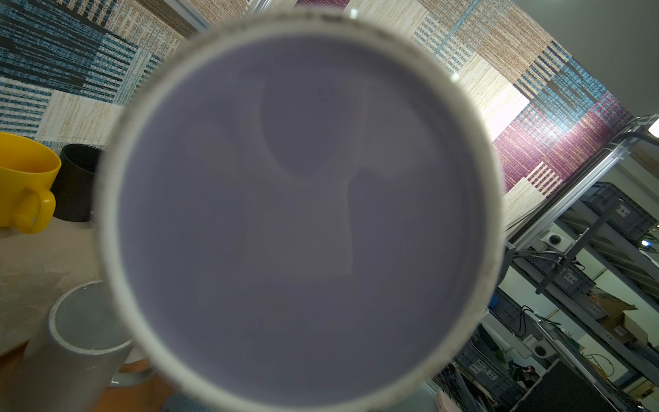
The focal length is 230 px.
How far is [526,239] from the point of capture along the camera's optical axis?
0.665m

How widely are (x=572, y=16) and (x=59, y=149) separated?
1.238 meters

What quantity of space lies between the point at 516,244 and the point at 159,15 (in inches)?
42.28

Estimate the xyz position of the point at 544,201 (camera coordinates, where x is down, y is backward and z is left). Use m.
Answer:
(0.008, -0.665, -0.659)

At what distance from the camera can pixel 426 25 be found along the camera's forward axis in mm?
633

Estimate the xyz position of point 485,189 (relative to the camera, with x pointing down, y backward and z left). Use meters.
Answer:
(-0.002, -0.050, -0.037)

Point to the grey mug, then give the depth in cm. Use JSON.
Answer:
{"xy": [81, 341], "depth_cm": 19.6}

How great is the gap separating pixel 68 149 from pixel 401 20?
0.792m

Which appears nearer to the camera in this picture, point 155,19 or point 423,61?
point 423,61

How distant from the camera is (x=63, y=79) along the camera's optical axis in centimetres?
44.7

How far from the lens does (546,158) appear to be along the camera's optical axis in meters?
0.648

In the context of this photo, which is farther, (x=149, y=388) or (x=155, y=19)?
(x=155, y=19)

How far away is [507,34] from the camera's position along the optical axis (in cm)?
61.1

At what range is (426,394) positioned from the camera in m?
0.717

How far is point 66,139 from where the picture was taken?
1.694ft

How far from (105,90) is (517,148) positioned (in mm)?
1061

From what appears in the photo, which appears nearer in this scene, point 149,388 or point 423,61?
point 423,61

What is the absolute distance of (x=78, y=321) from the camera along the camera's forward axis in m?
0.205
